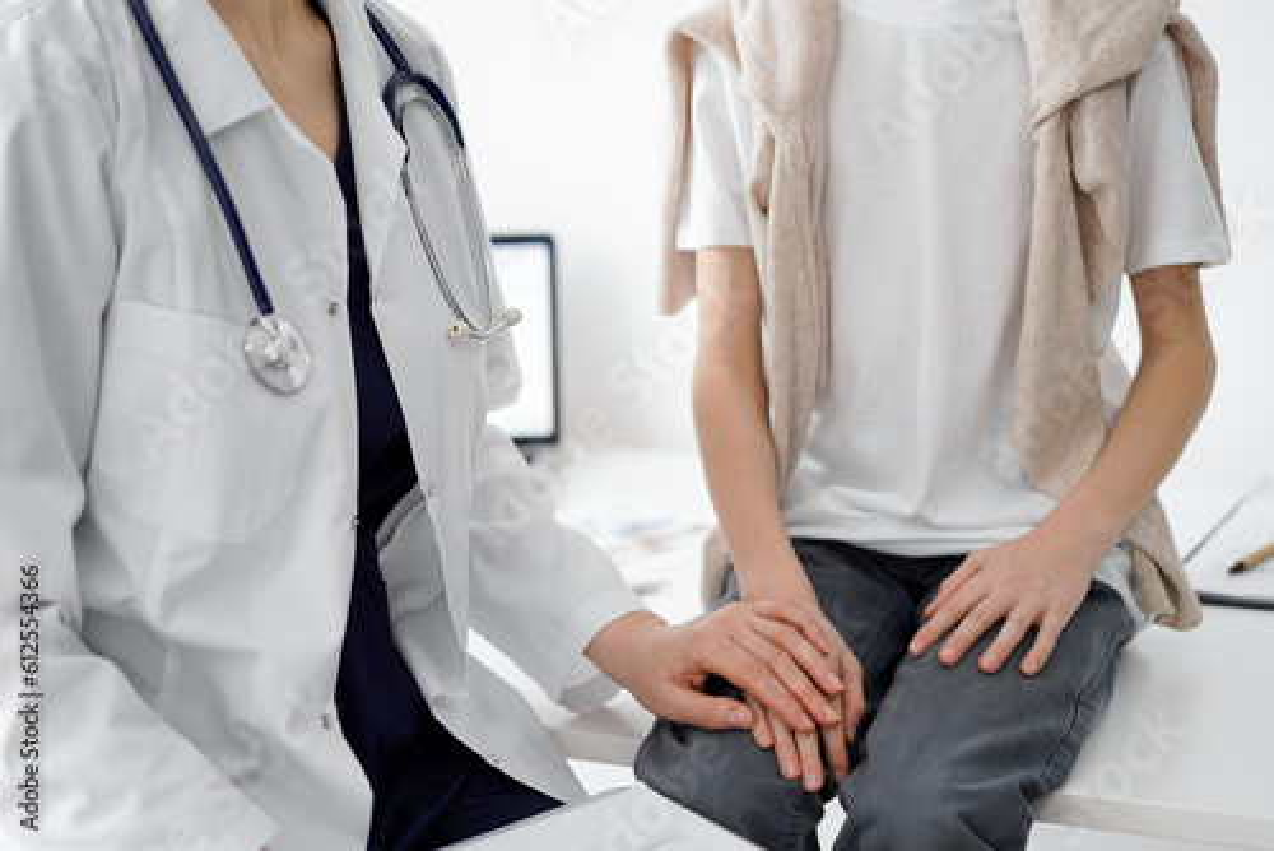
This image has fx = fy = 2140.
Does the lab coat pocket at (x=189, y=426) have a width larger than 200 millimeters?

no

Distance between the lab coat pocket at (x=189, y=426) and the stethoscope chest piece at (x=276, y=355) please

~63 millimeters

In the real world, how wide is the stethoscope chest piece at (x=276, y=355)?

~46 millimeters

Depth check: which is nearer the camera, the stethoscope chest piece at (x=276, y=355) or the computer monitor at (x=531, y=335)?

the stethoscope chest piece

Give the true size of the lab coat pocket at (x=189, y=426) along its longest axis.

~144 millimeters

